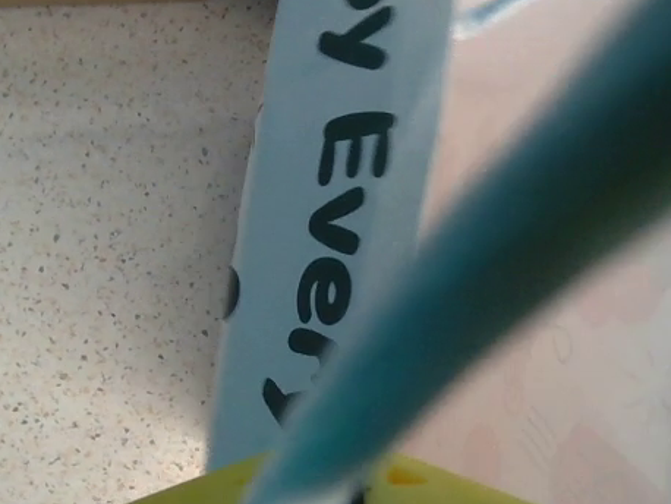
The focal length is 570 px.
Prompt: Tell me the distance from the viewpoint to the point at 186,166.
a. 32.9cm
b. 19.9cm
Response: a

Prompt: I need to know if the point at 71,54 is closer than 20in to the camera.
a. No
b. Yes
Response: b

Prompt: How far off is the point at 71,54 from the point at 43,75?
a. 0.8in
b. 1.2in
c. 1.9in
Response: a

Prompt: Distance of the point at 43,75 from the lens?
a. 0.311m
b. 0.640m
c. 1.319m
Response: a

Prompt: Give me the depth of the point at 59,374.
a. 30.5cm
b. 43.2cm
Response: a

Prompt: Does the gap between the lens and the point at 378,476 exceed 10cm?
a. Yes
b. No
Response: b

